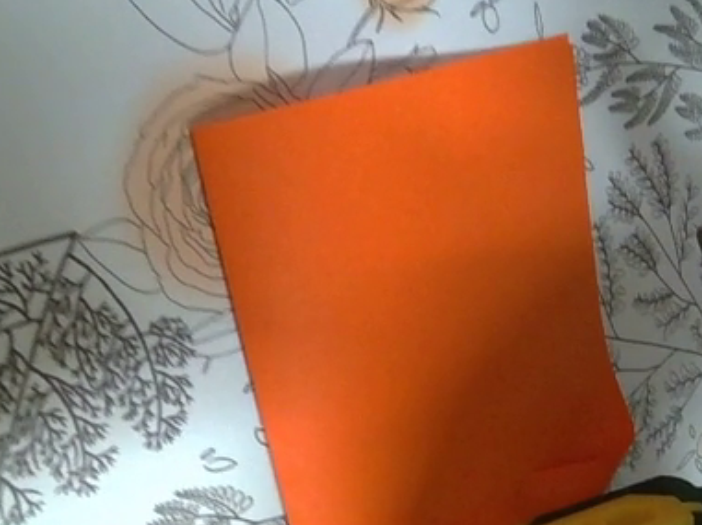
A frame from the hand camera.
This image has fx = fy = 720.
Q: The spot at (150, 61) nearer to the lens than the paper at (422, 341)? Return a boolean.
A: true
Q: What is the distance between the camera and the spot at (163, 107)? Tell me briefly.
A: Close to 11.8 cm.
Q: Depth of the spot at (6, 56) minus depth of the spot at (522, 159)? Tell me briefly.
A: About -6.2 cm.
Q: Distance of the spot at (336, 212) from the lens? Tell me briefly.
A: 13.8 cm from the camera.
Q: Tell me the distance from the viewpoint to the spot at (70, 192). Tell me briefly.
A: About 11.0 cm from the camera.
